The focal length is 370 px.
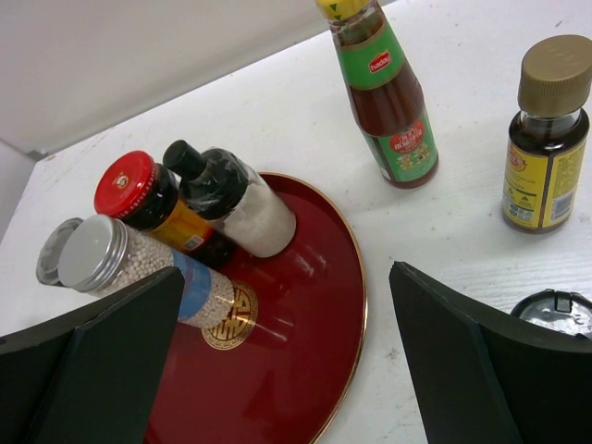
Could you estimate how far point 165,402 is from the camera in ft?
1.162

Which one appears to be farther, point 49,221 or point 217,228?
point 49,221

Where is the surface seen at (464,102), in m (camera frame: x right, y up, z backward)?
(0.162, 0.119, -0.349)

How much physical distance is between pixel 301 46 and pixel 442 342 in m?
0.499

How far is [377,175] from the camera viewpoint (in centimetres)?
35.8

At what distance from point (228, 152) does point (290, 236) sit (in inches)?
4.23

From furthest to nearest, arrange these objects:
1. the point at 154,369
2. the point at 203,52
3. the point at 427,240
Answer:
the point at 203,52, the point at 427,240, the point at 154,369

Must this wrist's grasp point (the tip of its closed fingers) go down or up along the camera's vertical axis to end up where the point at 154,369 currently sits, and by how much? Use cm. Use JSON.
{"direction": "down", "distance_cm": 2.9}

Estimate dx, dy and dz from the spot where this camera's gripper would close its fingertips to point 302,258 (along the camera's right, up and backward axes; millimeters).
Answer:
(9, -13, -203)

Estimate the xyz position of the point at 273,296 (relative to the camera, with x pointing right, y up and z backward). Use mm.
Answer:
(-23, -68, -349)

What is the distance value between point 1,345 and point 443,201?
31.0cm

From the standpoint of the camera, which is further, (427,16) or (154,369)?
(427,16)

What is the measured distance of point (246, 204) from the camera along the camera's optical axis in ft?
1.007

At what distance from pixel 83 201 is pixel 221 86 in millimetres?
299

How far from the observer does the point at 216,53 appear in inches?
22.35

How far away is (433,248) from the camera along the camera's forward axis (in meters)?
0.302

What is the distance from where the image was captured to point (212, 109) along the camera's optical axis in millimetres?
540

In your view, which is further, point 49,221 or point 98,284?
point 49,221

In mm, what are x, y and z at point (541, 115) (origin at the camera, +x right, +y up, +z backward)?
(119, 54, -175)

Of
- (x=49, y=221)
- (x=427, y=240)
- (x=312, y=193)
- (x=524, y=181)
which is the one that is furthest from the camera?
(x=49, y=221)

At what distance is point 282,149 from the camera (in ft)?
1.426

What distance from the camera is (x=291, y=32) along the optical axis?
53.2 cm

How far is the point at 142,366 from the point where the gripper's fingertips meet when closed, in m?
0.062

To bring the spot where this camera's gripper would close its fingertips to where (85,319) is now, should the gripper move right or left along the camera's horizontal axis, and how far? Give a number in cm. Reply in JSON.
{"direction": "left", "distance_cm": 4.8}

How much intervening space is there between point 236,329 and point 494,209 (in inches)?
9.99

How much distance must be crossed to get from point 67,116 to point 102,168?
178mm

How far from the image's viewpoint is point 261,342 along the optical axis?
1.095 feet
